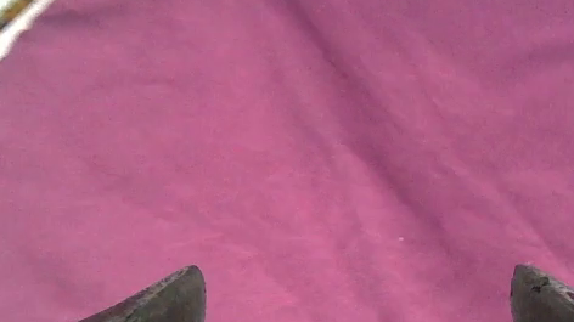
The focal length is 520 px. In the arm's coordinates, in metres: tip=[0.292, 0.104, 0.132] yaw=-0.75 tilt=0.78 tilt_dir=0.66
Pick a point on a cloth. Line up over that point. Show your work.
Cloth: pixel (354, 112)
Where the gripper would land: (322, 222)
Gap right in the image: about 0.017 m
Gap up in the image: about 0.055 m
Image right, in the arm's axes = (cos(yaw), sin(yaw)) = (cos(-0.75), sin(-0.75)) = (0.732, -0.682)
Image up, in the arm's axes = (-sin(yaw), cos(yaw)) = (0.682, 0.732)
Move = gap right * image right + gap up * image up = 0.017 * (0.732, -0.682) + 0.055 * (0.682, 0.732) = (0.050, 0.029) m
Target = tip + move = (0.292, 0.104) + (0.050, 0.029) = (0.342, 0.133) m
Distance to move = sqrt(0.050^2 + 0.029^2) = 0.058 m
Lined up before moving (within 0.02 m)? 0.058 >= 0.02, so no
